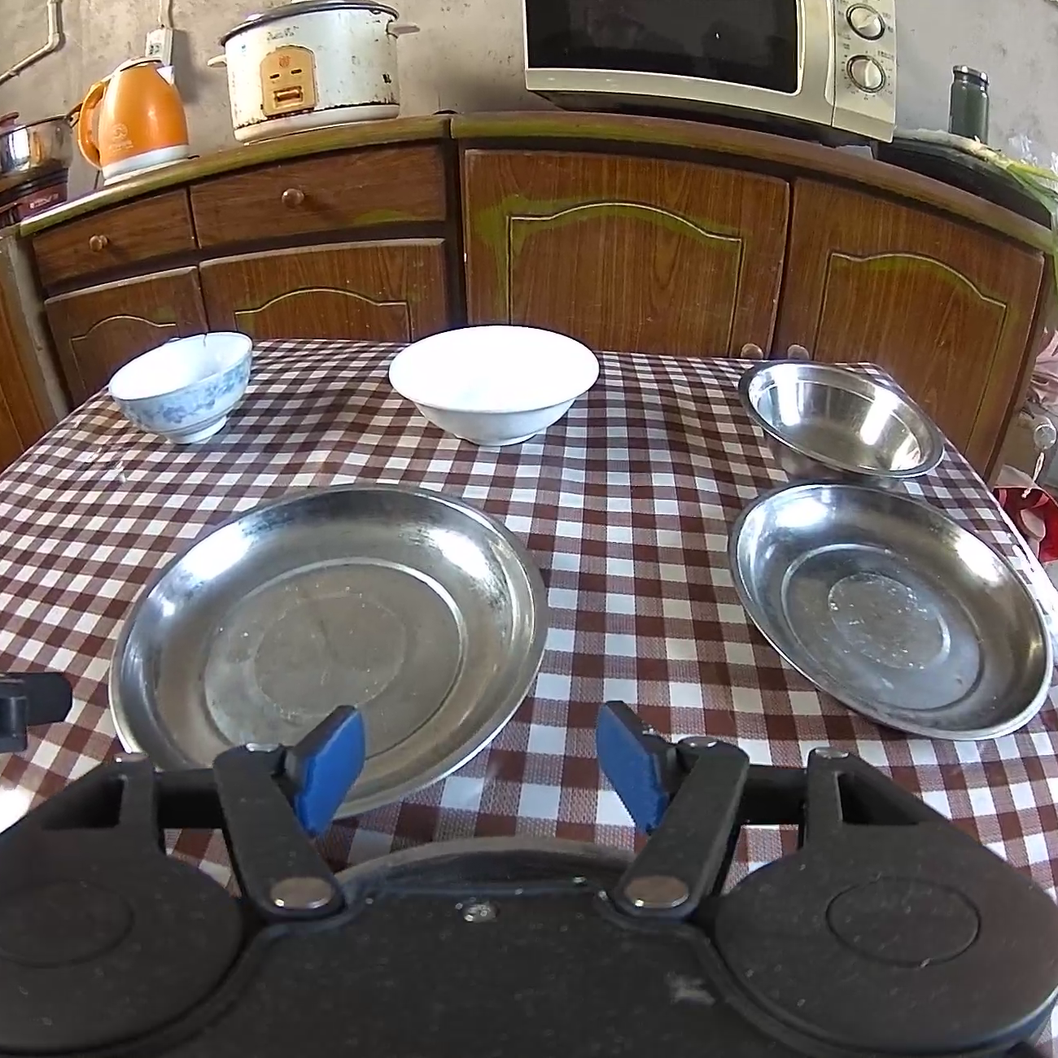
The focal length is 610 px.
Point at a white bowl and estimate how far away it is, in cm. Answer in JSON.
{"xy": [487, 383], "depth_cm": 47.3}
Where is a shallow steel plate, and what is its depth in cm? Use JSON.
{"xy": [387, 601], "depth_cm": 32.0}
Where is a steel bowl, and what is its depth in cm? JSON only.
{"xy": [831, 424], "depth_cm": 42.5}
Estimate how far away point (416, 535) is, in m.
0.338
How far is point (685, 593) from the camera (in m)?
0.317
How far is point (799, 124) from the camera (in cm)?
50.9
